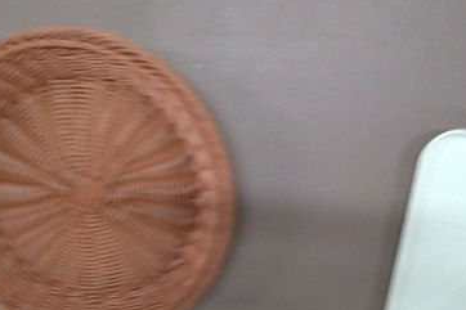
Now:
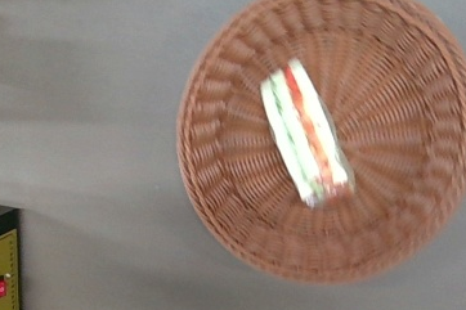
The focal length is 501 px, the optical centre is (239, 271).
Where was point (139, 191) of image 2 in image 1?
out of view
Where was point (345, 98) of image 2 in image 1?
[106, 147]
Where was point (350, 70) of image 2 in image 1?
[109, 120]
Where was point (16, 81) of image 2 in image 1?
out of view
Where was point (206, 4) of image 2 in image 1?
out of view
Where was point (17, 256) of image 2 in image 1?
out of view
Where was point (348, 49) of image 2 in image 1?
[104, 99]
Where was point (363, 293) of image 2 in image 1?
out of view
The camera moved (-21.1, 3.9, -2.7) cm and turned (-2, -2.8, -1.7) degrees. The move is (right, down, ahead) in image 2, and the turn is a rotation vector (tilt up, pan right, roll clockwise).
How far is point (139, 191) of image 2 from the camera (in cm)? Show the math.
Match in image 1: out of view, so can't triangulate
Estimated depth ≈ 59.2 cm
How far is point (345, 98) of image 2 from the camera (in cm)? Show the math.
Match in image 1: (106, 147)
Lens distortion: small
Corrected for the turn = (106, 147) rotated by (2, 2.8, 1.7) degrees = (135, 126)
Disparity in x = 135 - 345 = -210 px
Pixels from centre = 135 - 239 = -104 px
Depth = (focal length · move right - pixels from centre · move ahead) / disparity = (501 · (-21.1) - (-104) · (-2.7)) / (-210) = (-10571.1 - 280.8) / (-210) = -10851.9 / (-210) = 51.7 cm
